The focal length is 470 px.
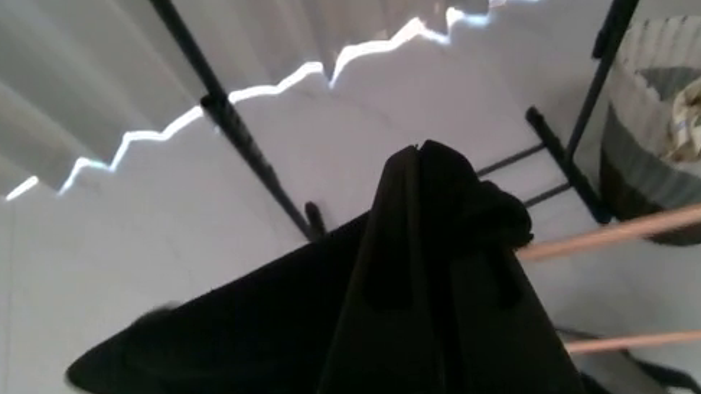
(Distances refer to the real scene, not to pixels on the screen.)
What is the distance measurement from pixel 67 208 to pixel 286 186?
2.261 ft

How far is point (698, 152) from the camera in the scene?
0.762 metres

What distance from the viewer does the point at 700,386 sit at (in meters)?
0.998

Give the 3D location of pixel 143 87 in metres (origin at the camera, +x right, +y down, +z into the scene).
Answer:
(-0.584, -0.313, 1.352)

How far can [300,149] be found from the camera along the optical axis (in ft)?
4.767

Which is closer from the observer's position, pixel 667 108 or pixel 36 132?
pixel 667 108

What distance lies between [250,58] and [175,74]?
21.7cm

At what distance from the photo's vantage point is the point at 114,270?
138.0 cm

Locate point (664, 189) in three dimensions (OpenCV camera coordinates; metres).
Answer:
(0.684, -0.015, 0.966)

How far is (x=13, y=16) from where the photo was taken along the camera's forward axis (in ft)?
3.458

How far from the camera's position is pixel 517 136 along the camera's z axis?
1.353 meters

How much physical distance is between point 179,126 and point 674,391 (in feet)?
4.955

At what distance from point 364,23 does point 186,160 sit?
70.1 cm

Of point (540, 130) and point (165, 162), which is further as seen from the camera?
point (165, 162)

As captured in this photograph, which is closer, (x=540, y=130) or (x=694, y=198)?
(x=694, y=198)

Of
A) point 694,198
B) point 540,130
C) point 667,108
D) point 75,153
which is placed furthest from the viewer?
point 75,153

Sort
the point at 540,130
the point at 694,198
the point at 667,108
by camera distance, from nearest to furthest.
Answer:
the point at 667,108, the point at 694,198, the point at 540,130

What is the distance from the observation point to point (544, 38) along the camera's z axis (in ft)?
4.855

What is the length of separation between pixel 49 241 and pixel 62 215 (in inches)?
3.31

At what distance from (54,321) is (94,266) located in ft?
0.554

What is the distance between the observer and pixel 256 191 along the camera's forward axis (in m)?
1.415

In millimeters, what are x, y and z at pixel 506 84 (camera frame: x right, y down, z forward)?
(498, -356, 1433)

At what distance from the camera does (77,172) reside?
5.021 feet
